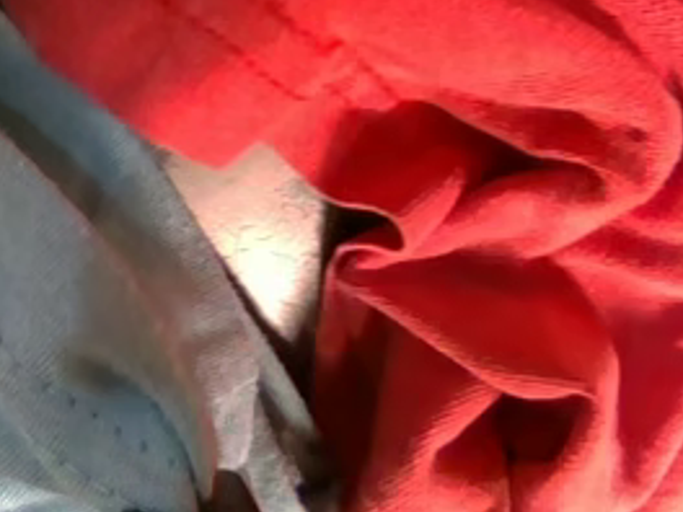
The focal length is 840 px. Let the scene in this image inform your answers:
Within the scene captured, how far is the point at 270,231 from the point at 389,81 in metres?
0.030

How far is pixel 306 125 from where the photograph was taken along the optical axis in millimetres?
123

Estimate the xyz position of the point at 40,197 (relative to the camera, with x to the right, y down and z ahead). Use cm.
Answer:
(-3.8, -0.7, 10.1)

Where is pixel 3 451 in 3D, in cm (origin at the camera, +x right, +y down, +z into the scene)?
(-4.8, 2.8, 11.4)

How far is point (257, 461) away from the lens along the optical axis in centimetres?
12.9

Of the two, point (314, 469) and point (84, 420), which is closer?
point (84, 420)

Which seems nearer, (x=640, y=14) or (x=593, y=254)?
(x=640, y=14)

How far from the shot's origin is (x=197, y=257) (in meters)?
0.116

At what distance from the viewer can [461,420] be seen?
0.129 metres

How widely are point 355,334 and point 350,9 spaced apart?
64 mm

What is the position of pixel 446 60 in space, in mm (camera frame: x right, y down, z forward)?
(12, -23, 103)

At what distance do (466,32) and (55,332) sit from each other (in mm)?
63

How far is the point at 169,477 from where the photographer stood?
0.098m

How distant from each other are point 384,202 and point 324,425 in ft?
0.152

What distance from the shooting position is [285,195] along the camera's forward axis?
0.130 m

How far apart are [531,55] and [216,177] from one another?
0.156ft

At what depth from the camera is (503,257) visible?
13.2 centimetres

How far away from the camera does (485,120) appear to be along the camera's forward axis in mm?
120

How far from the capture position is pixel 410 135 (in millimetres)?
127

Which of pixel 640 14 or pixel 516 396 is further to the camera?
pixel 516 396

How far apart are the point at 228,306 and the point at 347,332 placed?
0.029 m
